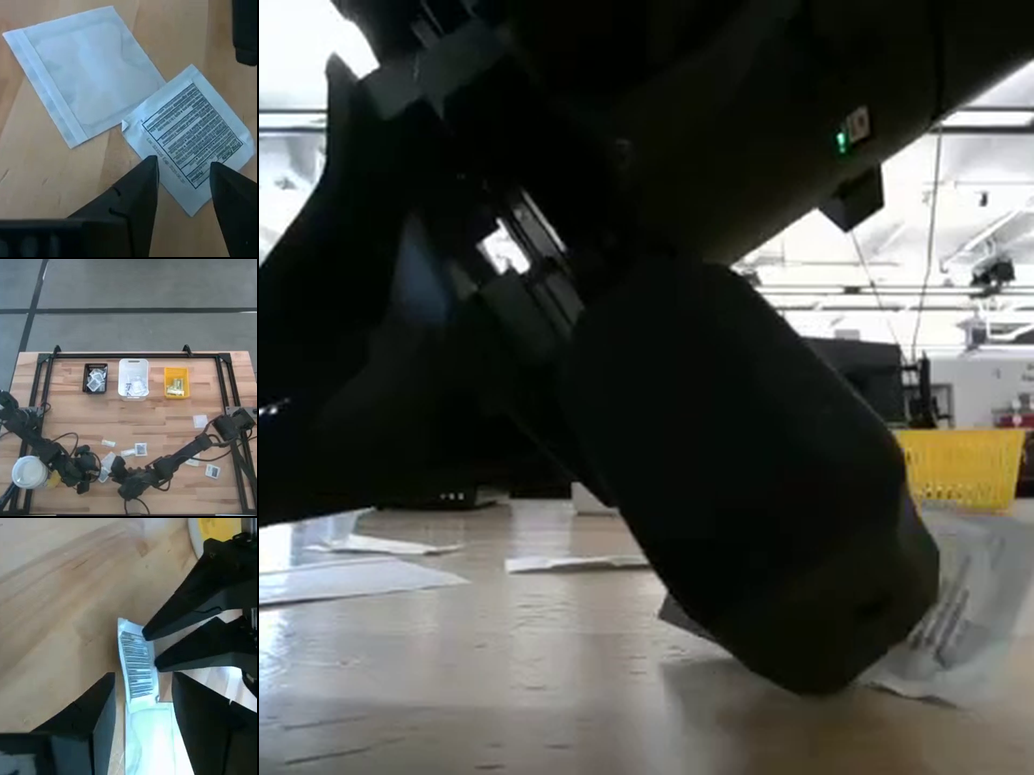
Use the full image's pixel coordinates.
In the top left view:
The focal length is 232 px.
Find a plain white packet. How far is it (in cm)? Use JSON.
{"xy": [85, 68], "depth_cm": 11.4}
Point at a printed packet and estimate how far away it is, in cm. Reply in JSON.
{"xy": [191, 135], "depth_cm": 11.8}
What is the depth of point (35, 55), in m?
0.11
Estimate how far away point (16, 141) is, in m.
0.10
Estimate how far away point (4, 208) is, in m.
0.09
